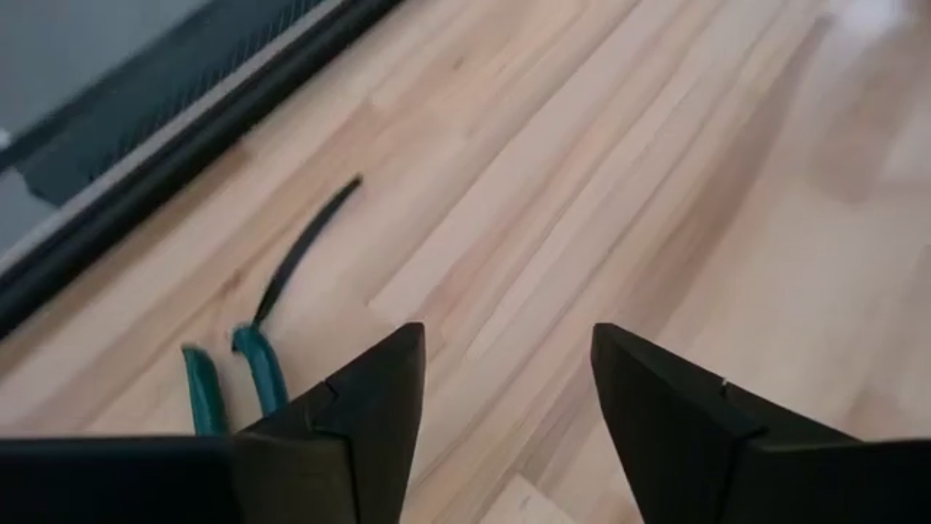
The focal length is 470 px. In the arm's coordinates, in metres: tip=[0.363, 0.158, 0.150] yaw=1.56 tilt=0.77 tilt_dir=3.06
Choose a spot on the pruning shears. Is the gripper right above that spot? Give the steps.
Pruning shears: at (264, 367)
Where the gripper would land: (469, 421)
Offset right in the image ≈ -0.103 m
Offset up in the image ≈ 0.022 m
Image right, in the arm's axes = (cos(yaw), sin(yaw)) = (cos(1.56), sin(1.56)) = (0.011, 1.000)
Image up, in the arm's axes = (-sin(yaw), cos(yaw)) = (-1.000, 0.011)
Move = offset right × image right + offset up × image up = -0.103 × (0.011, 1.000) + 0.022 × (-1.000, 0.011) = (-0.023, -0.103) m
New position = tip + move = (0.363, 0.158) + (-0.023, -0.103) = (0.340, 0.055) m
Distance to move = √((-0.023)² + (-0.103)²) = 0.106 m
Lined up (within 0.02 m)? 0.106 ≥ 0.02, so no
